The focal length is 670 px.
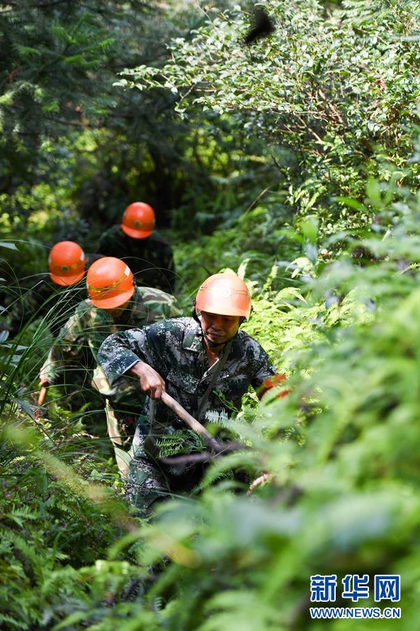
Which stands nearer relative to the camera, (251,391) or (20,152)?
(251,391)

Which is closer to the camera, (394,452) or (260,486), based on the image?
(394,452)

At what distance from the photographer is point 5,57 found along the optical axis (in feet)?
21.9

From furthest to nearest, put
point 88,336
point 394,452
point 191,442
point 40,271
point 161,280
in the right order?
point 40,271, point 161,280, point 88,336, point 191,442, point 394,452

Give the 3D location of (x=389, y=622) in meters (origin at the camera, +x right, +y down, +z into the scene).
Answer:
(0.46, 0.78, 1.71)

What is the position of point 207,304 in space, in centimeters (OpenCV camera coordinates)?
(-2, -6, 381)

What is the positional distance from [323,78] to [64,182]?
702cm

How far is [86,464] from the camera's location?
366 cm

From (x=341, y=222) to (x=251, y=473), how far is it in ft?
8.33

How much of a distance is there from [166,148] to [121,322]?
507cm

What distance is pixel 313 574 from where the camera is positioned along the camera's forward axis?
156cm

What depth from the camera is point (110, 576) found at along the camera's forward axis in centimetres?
212

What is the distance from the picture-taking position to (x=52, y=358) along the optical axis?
17.4ft

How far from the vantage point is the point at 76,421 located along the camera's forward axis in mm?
3815

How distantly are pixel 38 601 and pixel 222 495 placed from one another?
79 cm

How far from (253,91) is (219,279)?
2.08 meters

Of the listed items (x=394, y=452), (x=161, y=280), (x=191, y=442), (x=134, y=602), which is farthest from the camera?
(x=161, y=280)

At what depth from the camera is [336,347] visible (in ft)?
6.09

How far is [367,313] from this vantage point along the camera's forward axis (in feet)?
9.53

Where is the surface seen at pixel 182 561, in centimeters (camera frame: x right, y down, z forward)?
(-7, 65, 179)

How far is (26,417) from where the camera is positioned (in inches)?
153

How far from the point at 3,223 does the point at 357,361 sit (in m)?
9.36

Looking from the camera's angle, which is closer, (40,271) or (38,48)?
(38,48)
